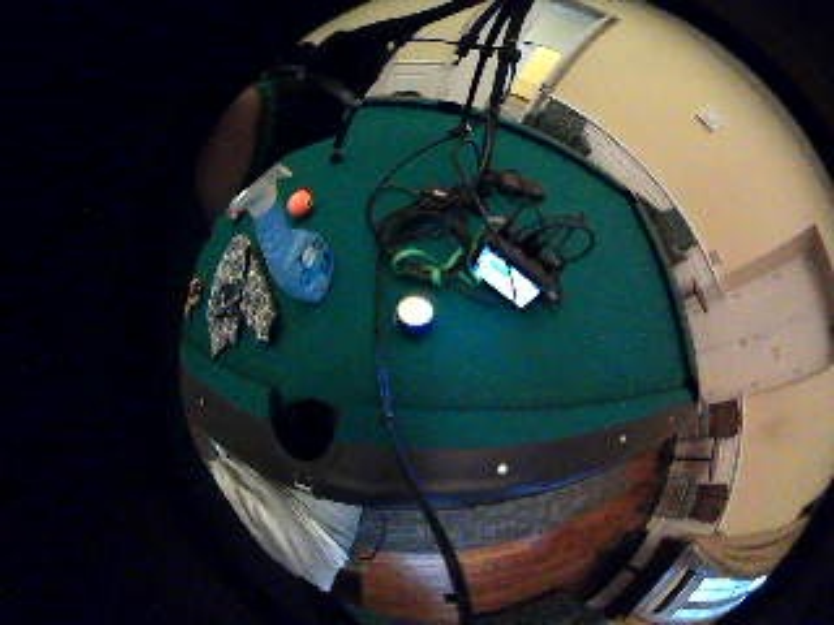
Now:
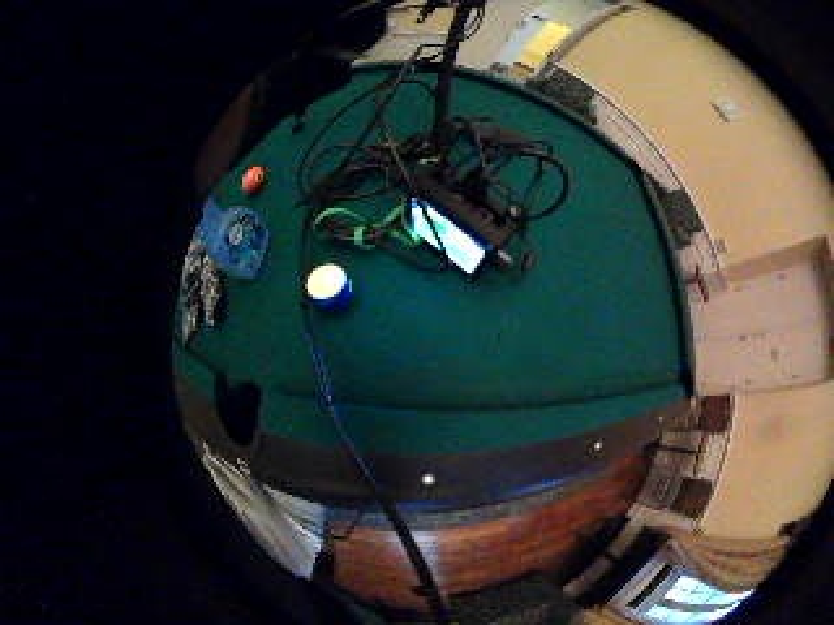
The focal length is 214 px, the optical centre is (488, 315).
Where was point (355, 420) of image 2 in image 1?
[449, 423]
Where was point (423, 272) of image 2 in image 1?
[481, 304]
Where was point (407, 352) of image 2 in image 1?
[479, 369]
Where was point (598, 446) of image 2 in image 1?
[623, 439]
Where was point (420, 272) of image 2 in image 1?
[479, 304]
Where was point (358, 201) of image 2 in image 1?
[422, 242]
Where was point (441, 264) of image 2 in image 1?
[498, 299]
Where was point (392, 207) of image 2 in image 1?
[452, 250]
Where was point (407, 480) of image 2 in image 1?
[485, 472]
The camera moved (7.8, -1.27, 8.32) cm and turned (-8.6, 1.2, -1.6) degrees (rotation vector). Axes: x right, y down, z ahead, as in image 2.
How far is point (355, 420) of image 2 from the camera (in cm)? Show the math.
Match in image 1: (449, 423)
Lens distortion: too large to triangulate
Depth by eye ≈ 17.1 cm
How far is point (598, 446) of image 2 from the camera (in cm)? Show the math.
Match in image 1: (623, 439)
Lens distortion: too large to triangulate
Depth by eye ≈ 27.6 cm
